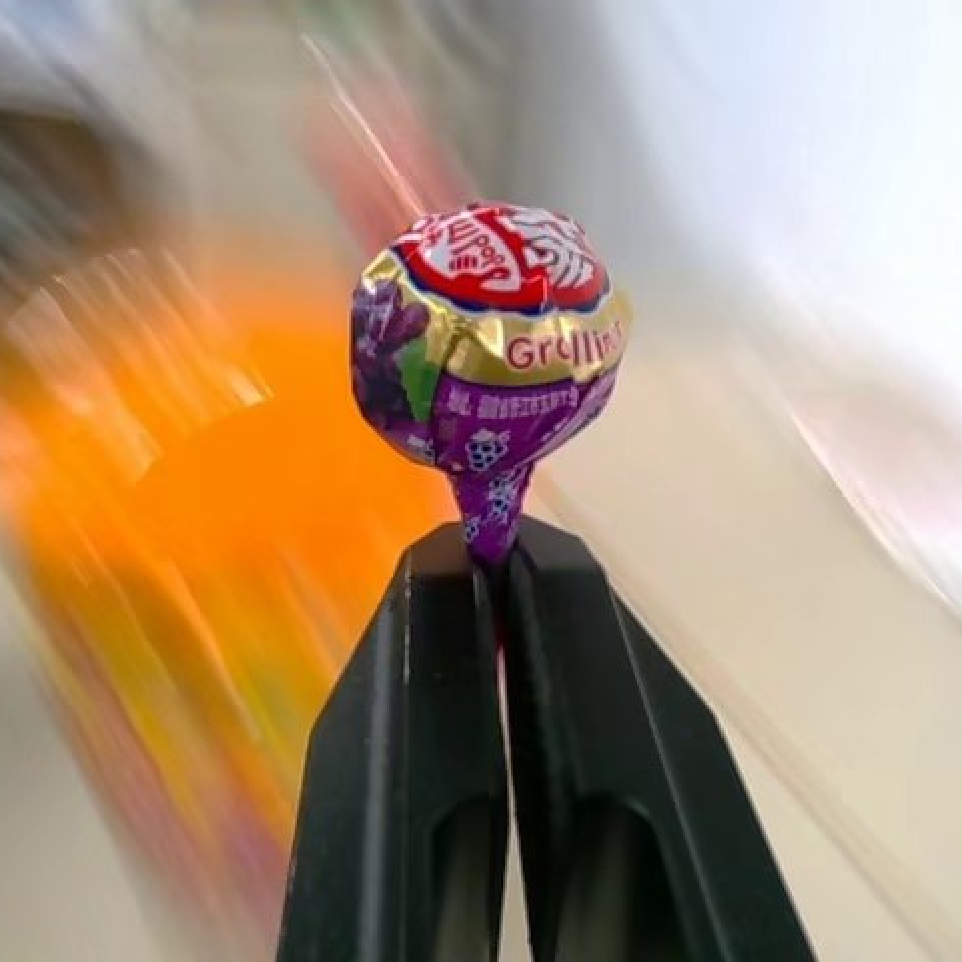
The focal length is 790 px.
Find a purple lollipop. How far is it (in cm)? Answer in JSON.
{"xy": [488, 359], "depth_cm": 7.1}
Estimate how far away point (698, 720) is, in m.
0.065
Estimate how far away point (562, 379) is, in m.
0.074
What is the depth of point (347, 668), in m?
0.069
